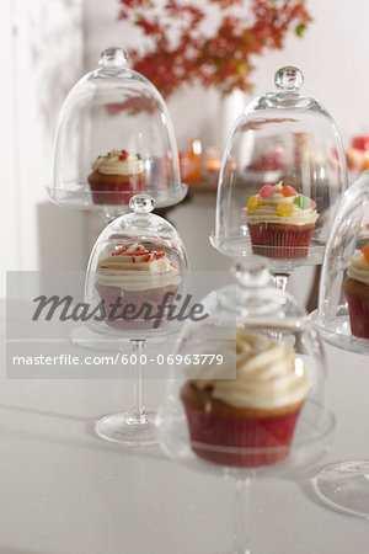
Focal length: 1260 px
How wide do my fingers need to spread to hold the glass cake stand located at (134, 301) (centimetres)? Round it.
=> ~8 centimeters
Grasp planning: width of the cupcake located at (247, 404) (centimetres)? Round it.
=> ~7 centimeters
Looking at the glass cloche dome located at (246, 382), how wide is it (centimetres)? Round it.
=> ~9 centimeters
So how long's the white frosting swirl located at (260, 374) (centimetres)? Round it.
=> ~7 centimeters
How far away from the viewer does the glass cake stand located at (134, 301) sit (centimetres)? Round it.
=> ~100 centimeters
